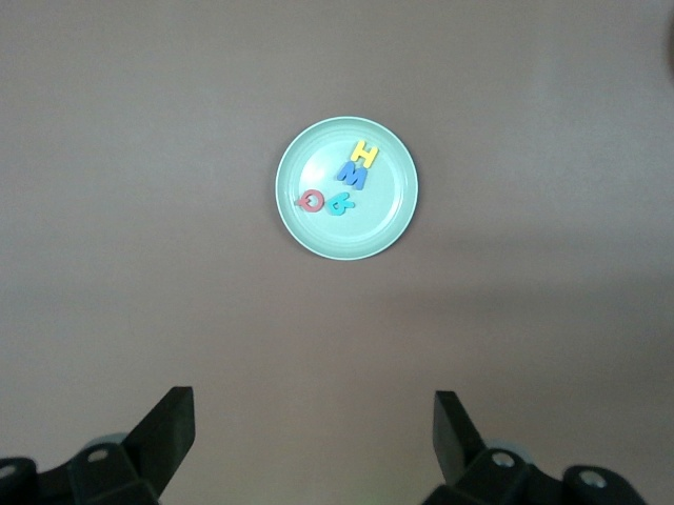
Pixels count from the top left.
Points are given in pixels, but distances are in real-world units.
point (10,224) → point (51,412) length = 31.1cm
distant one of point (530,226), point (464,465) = point (530,226)
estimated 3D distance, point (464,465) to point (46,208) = 70.3cm
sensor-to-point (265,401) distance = 65.5cm
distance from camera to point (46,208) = 61.2cm
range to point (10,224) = 61.7cm
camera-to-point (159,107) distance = 58.5cm
